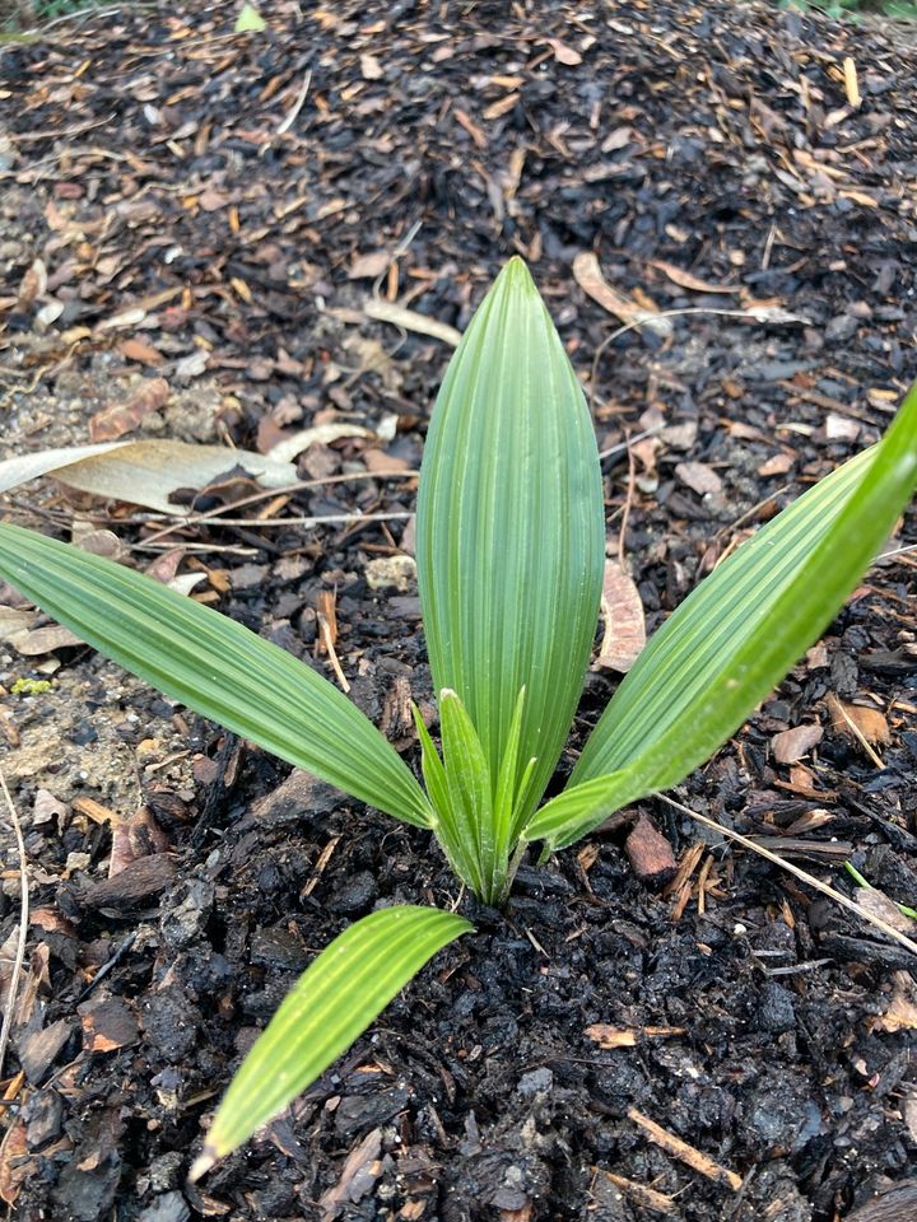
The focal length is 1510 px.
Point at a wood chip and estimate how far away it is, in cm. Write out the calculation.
Pixel: (620, 620)
Opposite edges: (617, 560), (622, 674)
Apparent span = sqrt((622 - 617)**2 + (674 - 560)**2) = 114 px
Physical span ~ 3.9 cm
Depth = focal length * physical span / apparent span = 1510 * 3.9 / 114 = 51.7 cm
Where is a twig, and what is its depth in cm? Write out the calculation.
Pixel: (675, 313)
Opposite edges: (594, 357), (795, 318)
Apparent span = sqrt((795 - 594)**2 + (357 - 318)**2) = 205 px
Physical span ~ 8.8 cm
Depth = focal length * physical span / apparent span = 1510 * 8.8 / 205 = 64.8 cm
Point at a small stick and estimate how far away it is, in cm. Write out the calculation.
Pixel: (684, 1151)
Opposite edges: (628, 1113), (739, 1188)
Apparent span = sqrt((739 - 628)**2 + (1188 - 1113)**2) = 134 px
Physical span ~ 3.5 cm
Depth = focal length * physical span / apparent span = 1510 * 3.5 / 134 = 39.4 cm
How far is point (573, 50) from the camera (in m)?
0.721
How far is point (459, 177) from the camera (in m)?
0.684
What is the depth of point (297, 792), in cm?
45.8
